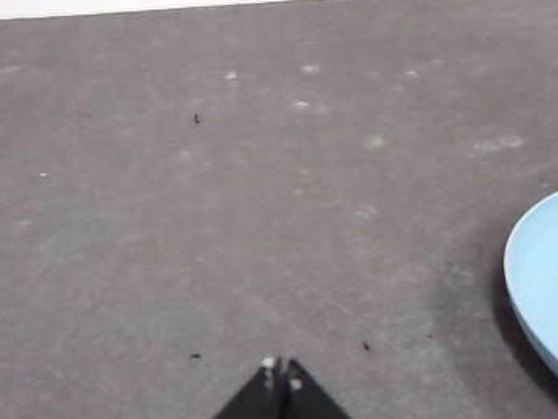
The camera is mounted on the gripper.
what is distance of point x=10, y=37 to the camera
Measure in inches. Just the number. 28
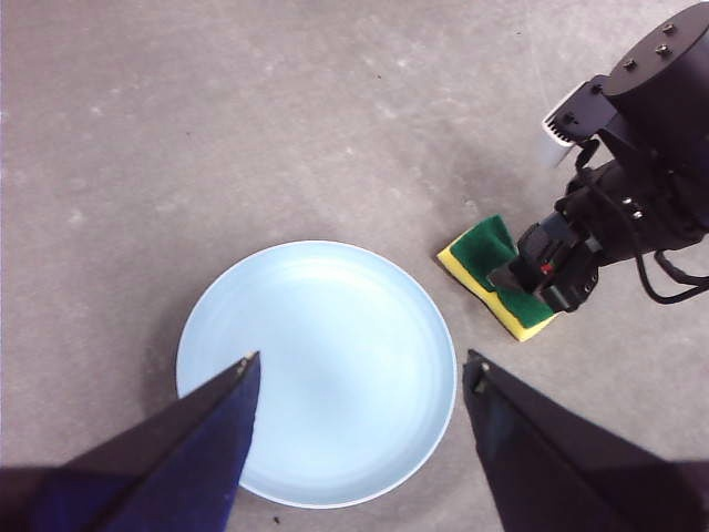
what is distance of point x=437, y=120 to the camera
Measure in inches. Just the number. 22
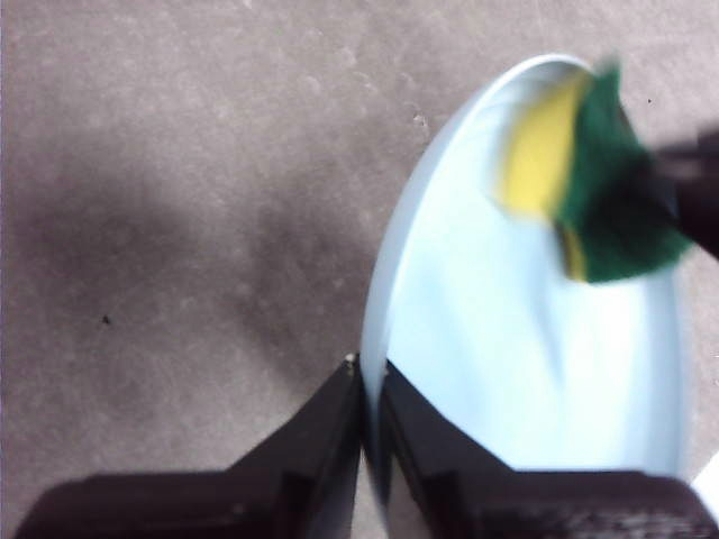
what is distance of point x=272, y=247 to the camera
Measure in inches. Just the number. 11
